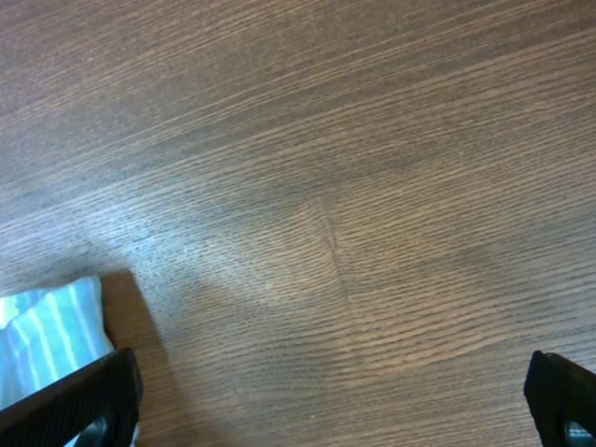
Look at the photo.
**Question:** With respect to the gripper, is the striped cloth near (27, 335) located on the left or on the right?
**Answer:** Should be left.

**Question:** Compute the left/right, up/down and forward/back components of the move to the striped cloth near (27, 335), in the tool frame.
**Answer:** Go 19.5 cm left, 9.5 cm down and 12.1 cm forward.

